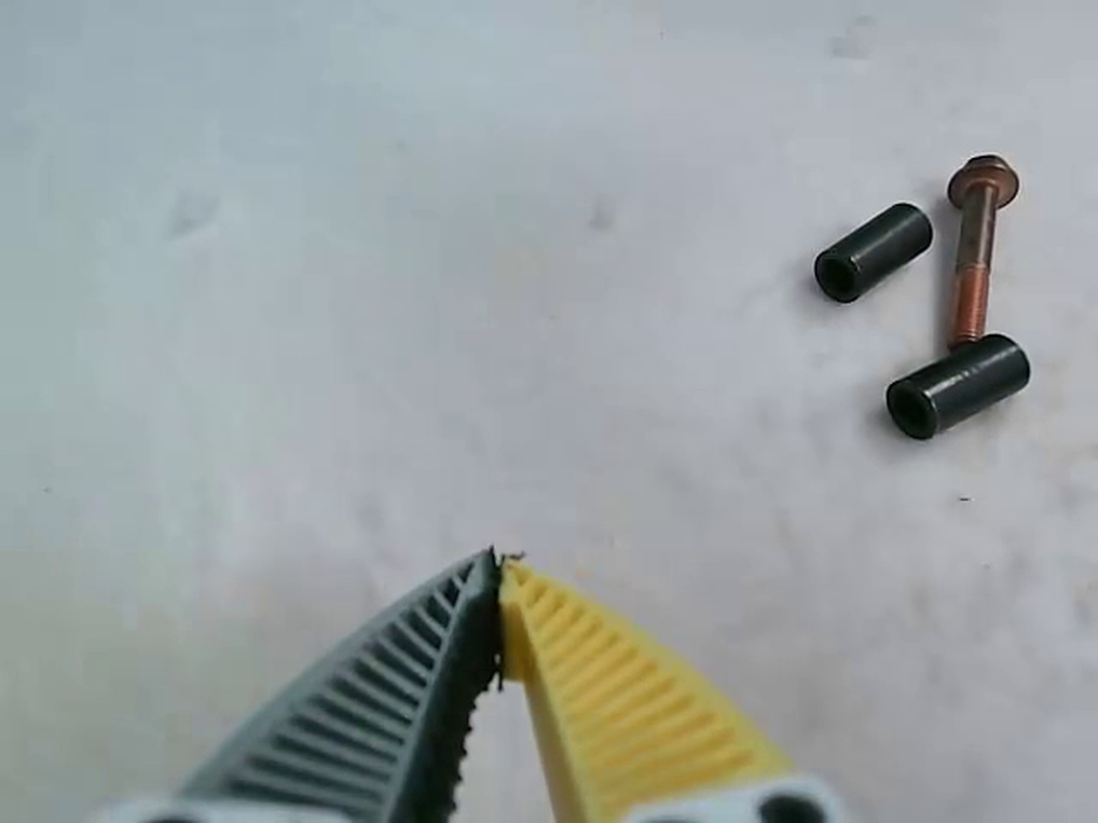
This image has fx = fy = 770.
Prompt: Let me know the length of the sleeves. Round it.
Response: 4cm

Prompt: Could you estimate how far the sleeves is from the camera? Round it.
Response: 23cm

